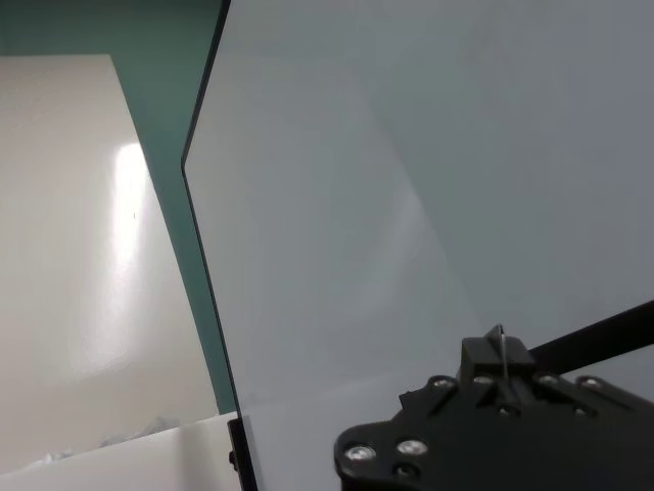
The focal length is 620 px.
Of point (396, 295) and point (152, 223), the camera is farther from point (152, 223).
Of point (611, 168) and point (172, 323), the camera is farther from point (172, 323).
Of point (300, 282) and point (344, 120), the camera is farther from point (300, 282).
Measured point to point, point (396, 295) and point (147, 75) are 1640 mm apart.
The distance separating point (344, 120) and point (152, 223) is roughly 1101 mm.
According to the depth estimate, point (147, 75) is 1843 mm from the camera.
